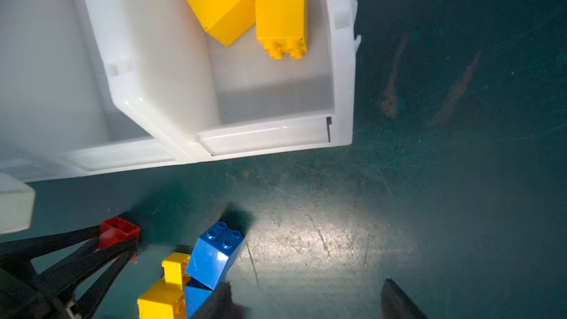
<question>If you convert top-origin pixel y to y-up coordinates using y' = height - y, which has the larger y', the blue brick seen at x=197, y=292 or the yellow lego seen at x=282, y=17?</question>
<answer>the yellow lego</answer>
<question>If this scene were split into depth-ordered layers for compositing, would the layer for the blue brick seen at x=197, y=292 sit below the layer for the yellow lego seen at x=282, y=17?</question>
<answer>yes</answer>
<question>Is the claim 'the yellow lego seen at x=282, y=17 is nearer the camera than the blue brick seen at x=197, y=292' false?</question>
<answer>no</answer>
